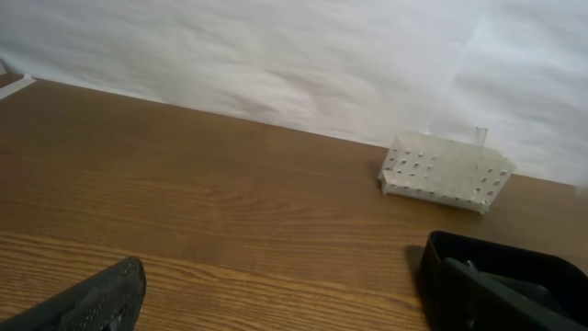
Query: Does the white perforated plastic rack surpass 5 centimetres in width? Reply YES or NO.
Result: YES
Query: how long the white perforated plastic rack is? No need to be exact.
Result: 18 centimetres
